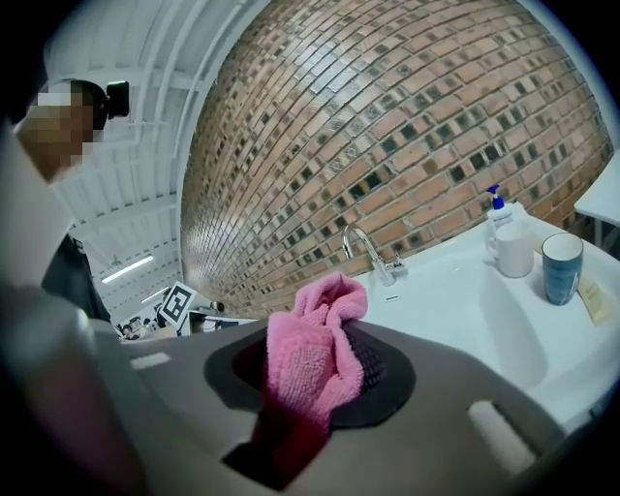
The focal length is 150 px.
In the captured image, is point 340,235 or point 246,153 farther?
point 246,153

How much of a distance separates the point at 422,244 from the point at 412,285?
146 millimetres

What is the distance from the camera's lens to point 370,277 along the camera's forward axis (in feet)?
1.827

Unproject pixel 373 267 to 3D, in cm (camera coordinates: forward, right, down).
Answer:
(56.1, 24.5, 8.8)

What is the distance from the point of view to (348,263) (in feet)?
2.021

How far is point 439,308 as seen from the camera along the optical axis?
29.4 centimetres

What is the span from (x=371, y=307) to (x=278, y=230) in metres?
0.565

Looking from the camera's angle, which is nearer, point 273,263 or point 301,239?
point 301,239

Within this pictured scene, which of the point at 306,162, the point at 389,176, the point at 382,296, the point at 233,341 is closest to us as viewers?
the point at 233,341

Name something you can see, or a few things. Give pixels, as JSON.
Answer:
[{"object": "pink cloth", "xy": [316, 353]}]

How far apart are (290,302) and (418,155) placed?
101.9 cm

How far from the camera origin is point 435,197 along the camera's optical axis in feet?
1.185

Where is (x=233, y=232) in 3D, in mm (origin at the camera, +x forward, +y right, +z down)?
(1005, -582, -104)

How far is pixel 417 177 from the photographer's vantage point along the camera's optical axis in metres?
0.371

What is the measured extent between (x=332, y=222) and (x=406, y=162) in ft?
1.112

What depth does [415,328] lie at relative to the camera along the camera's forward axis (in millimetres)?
313

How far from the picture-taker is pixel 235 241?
104.0cm

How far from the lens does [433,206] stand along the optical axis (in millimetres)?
374
